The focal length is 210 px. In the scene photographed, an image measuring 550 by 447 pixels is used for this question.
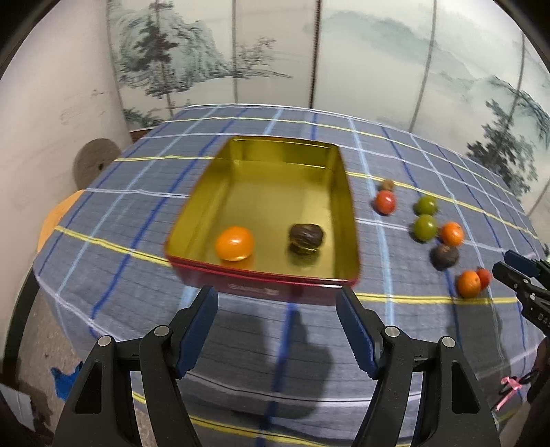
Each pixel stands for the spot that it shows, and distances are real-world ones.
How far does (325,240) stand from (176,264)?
0.16 m

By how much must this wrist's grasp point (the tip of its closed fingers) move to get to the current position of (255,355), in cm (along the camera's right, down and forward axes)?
(-1.7, 7.0, 2.8)

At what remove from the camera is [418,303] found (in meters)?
0.19

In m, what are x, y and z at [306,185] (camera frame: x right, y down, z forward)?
(0.046, -0.071, 0.308)

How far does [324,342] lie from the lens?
6.62 inches

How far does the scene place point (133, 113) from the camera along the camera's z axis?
45.96 inches

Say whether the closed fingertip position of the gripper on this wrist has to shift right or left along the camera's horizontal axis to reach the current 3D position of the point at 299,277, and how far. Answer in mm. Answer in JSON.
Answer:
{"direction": "right", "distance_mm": 19}

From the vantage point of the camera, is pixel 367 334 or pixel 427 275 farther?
pixel 427 275

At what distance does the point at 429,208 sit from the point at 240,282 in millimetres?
285

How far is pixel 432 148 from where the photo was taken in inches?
18.76

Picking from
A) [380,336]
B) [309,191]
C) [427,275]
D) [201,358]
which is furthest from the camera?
[309,191]

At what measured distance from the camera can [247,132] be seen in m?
0.43

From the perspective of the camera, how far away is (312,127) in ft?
1.52

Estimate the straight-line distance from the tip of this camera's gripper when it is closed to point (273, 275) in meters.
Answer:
0.03

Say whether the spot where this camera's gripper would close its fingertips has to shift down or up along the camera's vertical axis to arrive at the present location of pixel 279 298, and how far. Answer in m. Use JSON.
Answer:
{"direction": "down", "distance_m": 0.026}

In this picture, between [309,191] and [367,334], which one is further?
[309,191]

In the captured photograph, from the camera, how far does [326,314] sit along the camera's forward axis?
187 mm

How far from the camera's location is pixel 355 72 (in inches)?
25.90

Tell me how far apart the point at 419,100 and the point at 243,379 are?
3.618 ft

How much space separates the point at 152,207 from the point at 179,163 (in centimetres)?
11.9

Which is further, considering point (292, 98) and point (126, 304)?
point (292, 98)

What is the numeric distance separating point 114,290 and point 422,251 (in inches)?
15.30

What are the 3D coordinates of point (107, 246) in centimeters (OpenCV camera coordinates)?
(-23.4, 2.0, 22.6)

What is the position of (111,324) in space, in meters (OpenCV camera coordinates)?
(-0.172, 0.097, 0.157)

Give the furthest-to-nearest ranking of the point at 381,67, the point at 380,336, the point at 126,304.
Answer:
the point at 381,67 → the point at 126,304 → the point at 380,336

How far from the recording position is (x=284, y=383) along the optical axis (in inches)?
5.63

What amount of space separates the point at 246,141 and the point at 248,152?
0.02 m
